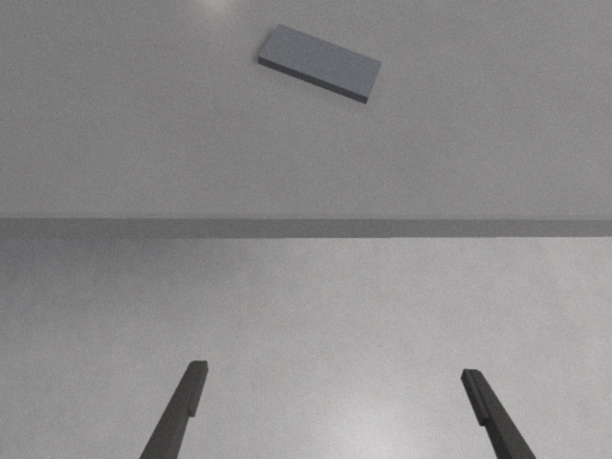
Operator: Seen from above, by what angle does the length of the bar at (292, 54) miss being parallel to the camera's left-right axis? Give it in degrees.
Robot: 20 degrees
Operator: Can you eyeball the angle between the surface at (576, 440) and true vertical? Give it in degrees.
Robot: 90 degrees
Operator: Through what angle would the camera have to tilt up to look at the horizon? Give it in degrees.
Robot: 63 degrees
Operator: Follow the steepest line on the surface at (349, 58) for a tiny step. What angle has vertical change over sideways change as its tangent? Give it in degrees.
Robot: 0 degrees
